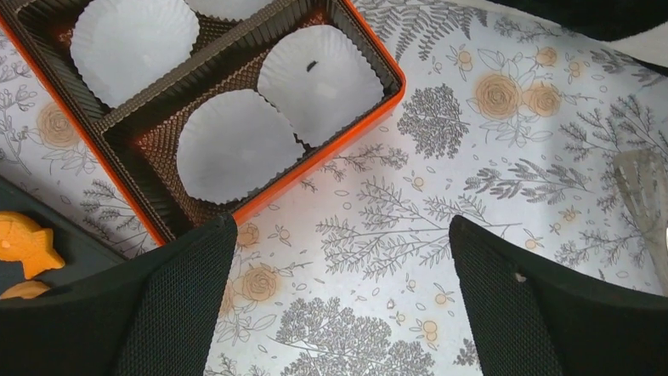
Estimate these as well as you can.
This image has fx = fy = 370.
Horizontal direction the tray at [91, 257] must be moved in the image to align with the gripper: right.
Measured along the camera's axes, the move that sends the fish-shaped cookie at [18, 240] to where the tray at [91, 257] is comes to 4.2 cm to the right, 1.6 cm down and 1.7 cm forward.
